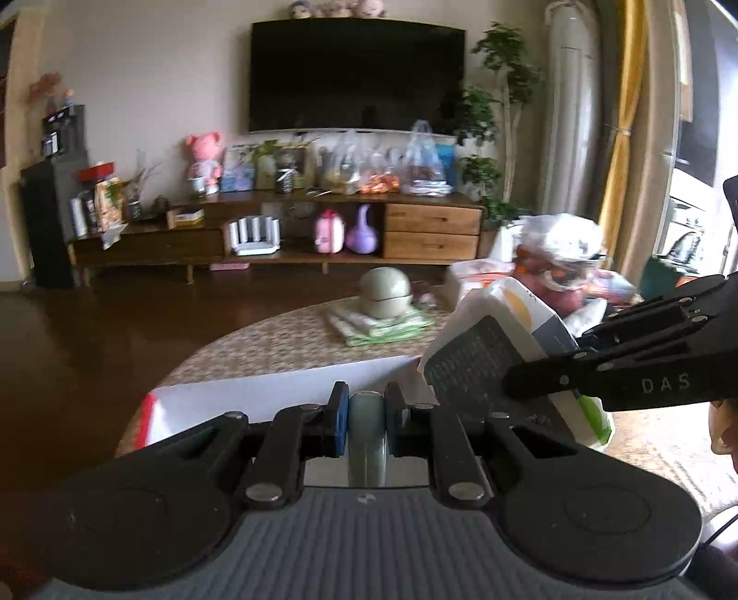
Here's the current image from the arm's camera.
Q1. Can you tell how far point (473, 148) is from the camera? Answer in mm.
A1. 1715 mm

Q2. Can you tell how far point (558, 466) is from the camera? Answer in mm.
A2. 61 mm

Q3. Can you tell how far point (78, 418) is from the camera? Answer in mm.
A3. 917 mm

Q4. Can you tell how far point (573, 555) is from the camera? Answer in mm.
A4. 35 mm

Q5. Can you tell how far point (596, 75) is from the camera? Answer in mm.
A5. 1209 mm

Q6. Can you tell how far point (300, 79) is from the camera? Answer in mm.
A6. 1527 mm

